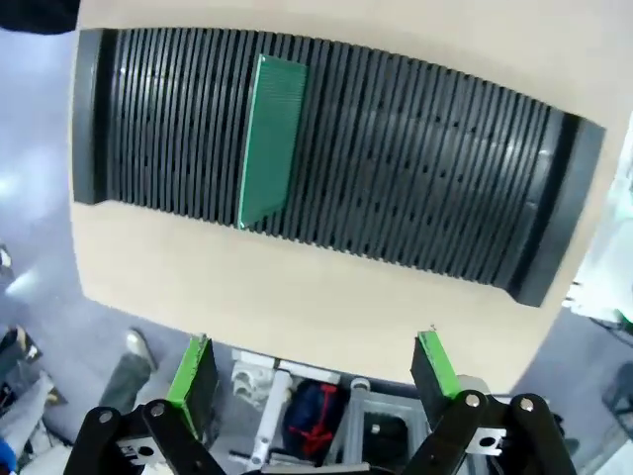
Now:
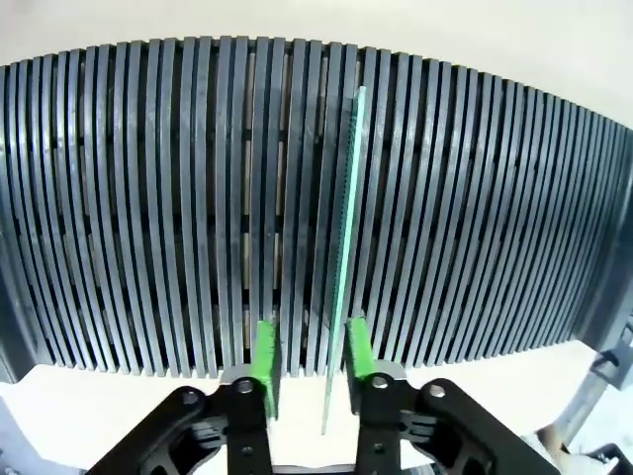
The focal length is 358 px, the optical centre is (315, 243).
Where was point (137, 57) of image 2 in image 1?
[200, 37]
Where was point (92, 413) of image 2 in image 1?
[132, 248]
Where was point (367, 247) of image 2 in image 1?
[306, 153]
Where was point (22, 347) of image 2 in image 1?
[103, 185]
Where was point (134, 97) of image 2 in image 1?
[196, 56]
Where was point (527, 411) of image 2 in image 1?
[462, 360]
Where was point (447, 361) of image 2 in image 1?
[364, 257]
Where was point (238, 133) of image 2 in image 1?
[243, 79]
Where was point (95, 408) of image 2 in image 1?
[135, 244]
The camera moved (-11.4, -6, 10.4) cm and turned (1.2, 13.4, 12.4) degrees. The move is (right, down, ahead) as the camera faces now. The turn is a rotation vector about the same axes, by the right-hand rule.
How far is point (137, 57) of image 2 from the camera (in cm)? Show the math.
In image 1: (200, 37)
Lens distortion: too large to triangulate
Depth by eye ~ 12.6 cm
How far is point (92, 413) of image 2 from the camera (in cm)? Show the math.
In image 1: (132, 248)
Lens distortion: too large to triangulate
Depth by eye ~ 21.0 cm
